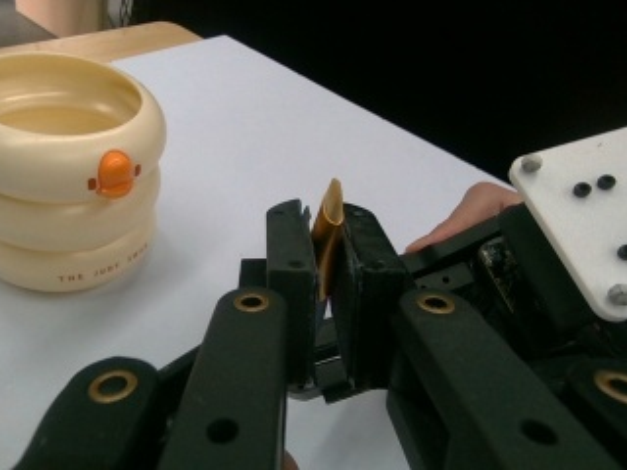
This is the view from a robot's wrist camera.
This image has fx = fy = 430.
What is the distance between the camera and the spot at (563, 420)? (in cm) Reply in plain English.
5.4 cm from the camera.

I'm wondering how far the spot at (616, 167) is from the spot at (20, 286). (in cm) Reply in plain English.
Straight line: 26.1 cm.

Point to the cup. Answer null if you can't see it.
(44, 167)

